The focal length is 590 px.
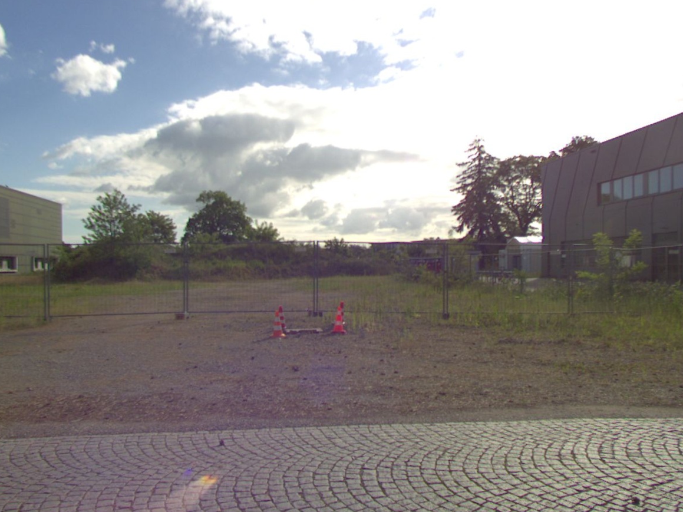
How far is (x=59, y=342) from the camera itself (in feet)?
37.6

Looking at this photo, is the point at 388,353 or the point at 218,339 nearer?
the point at 388,353

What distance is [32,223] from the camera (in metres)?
72.6

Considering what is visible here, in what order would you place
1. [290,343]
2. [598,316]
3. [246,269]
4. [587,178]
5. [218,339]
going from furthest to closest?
[246,269] > [587,178] > [598,316] > [218,339] > [290,343]

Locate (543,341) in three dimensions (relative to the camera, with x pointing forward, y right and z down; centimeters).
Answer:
(1100, 374, 155)

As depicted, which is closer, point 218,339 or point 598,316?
point 218,339

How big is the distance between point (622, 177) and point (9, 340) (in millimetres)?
40443

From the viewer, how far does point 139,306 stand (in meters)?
20.6

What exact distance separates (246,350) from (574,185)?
143ft

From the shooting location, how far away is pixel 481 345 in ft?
34.9

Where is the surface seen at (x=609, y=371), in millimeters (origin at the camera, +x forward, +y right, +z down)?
(8326, 3743, 1574)

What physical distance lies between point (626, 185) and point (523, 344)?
1466 inches

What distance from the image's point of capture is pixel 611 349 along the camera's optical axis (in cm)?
1028

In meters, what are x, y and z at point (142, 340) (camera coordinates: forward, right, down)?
(11.60, -3.99, 1.64)

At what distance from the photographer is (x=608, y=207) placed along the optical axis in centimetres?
4284

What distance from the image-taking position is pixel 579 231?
154 ft

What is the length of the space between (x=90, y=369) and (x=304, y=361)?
3.12 m

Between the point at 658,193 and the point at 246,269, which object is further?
the point at 246,269

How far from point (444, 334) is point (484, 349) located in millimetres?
1889

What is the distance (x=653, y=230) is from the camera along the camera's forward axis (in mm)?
38158

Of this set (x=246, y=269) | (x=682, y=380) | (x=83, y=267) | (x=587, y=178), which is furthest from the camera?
(x=246, y=269)

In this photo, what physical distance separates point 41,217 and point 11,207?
30.0ft

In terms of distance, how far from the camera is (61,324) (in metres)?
14.6
